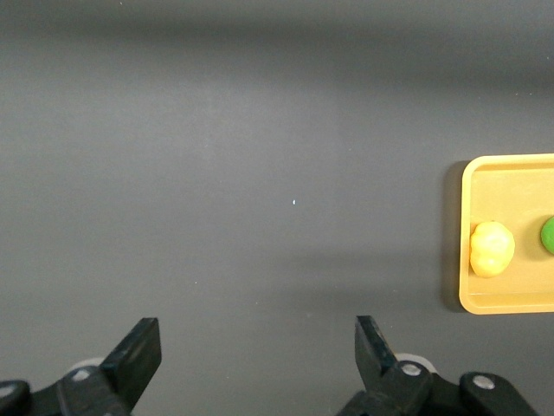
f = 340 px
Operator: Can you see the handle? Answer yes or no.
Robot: No
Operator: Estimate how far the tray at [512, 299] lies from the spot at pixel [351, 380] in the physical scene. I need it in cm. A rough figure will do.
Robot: ~32 centimetres
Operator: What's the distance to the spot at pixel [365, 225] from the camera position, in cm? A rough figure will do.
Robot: ~57 centimetres
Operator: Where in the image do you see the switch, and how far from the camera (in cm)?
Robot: Not visible
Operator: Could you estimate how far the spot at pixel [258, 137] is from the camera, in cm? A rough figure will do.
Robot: ~55 centimetres
